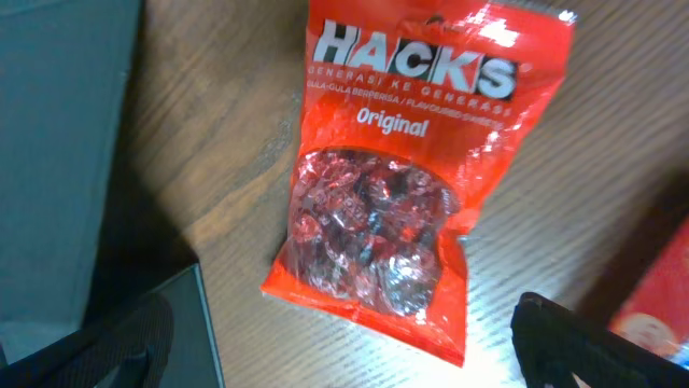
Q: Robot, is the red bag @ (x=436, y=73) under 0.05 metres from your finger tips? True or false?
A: False.
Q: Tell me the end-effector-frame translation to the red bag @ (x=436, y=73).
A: Right 0.039 metres; up 0.056 metres; forward 0.081 metres.
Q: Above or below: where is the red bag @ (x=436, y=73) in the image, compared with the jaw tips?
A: Above.
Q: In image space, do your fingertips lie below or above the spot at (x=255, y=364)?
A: Above.
